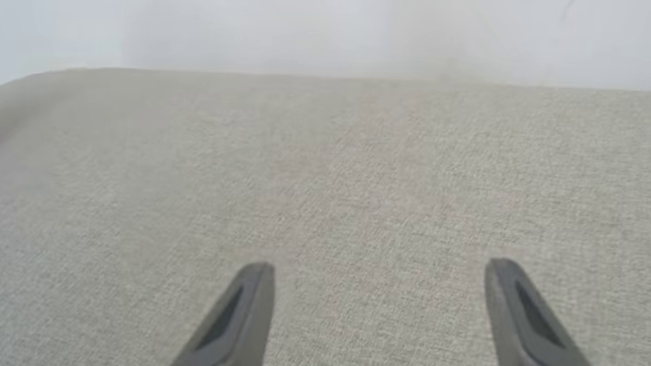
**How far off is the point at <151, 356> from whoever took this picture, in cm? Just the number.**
22.9

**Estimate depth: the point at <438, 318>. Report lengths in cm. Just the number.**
20.7

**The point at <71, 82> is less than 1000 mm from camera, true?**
Yes

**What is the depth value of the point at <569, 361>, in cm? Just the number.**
7.6

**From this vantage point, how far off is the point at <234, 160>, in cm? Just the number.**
34.5

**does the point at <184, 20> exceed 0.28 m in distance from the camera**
Yes

